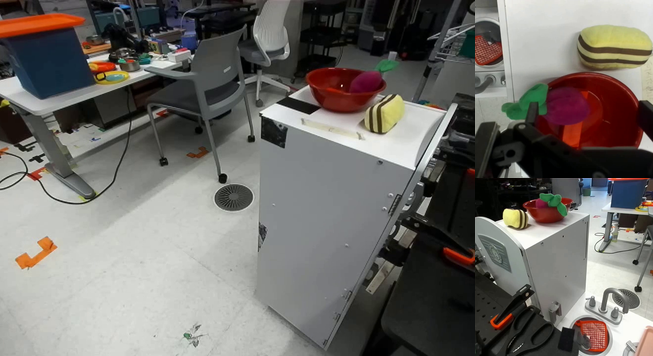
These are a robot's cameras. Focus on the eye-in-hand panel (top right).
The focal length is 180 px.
Input: How wide must the gripper open to fit around the yellow striped toy at (614, 46) in cm?
Output: 5.1 cm, roughly.
Input: Which is nearer to the camera, would you say: the red checked cloth at (483, 50) or the purple toy at (569, 106)?
Output: The purple toy, by the look of it.
Input: How long is the yellow striped toy at (614, 46) at its longest point in cm?
Output: It's about 8.6 cm long.
